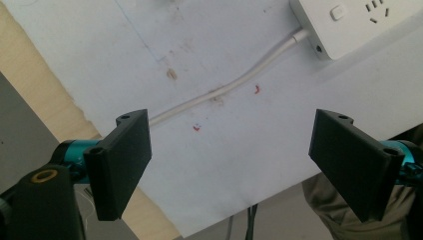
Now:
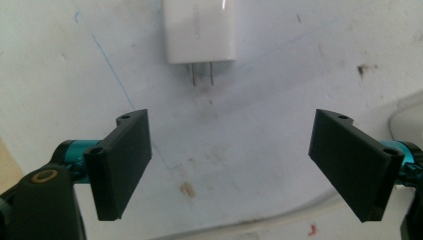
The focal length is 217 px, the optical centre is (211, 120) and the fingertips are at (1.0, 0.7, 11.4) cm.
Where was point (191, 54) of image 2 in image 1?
out of view
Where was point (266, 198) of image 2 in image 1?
[223, 70]
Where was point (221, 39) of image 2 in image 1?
out of view
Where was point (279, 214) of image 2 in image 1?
[234, 80]
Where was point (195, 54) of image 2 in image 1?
out of view
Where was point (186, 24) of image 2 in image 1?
out of view
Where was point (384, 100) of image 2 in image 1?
out of view
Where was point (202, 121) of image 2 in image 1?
[174, 23]
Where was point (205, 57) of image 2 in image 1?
out of view
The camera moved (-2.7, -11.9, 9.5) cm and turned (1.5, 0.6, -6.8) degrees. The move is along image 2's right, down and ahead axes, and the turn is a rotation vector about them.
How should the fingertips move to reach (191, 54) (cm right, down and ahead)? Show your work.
In image 1: out of view, so can't triangulate
Estimated depth ≈ 13.4 cm
Right of the camera = (x - centre x) * depth / focal length = (191 - 211) * 13.4 / 217 = -1.2 cm
Down from the camera = (y - centre y) * depth / focal length = (54 - 120) * 13.4 / 217 = -4.1 cm
From the fingertips = (right, down, depth) - fingertips = (-1.2, -4.1, 13.4) - (1.0, 0.7, 11.4) = (-2.2, -4.8, 2.0) cm
Between the fingers? no
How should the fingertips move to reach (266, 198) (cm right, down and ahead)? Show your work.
In image 1: (223, 70)
Lens distortion: small
Without the rotation = (223, 70) rotated by (-1.5, -0.6, 6.8) degrees = (226, 78)
Parallax in y = 78 - 198 = -120 px
Pixels from centre = 78 - 120 = -42 px
Depth = (focal length * move down - pixels from centre * move ahead) / parallax = (217 * (-11.9) - (-42) * 9.5) / (-120) = (-2582.3 - (-399)) / (-120) = -2183.3 / (-120) = 18.2 cm
Right of the camera = (x - centre x) * depth / focal length = (266 - 211) * 18.2 / 217 = 4.6 cm
Down from the camera = (y - centre y) * depth / focal length = (198 - 120) * 18.2 / 217 = 6.5 cm
From the fingertips = (right, down, depth) - fingertips = (4.6, 6.5, 18.2) - (1.0, 0.7, 11.4) = (3.6, 5.8, 6.8) cm
Between the fingers? no
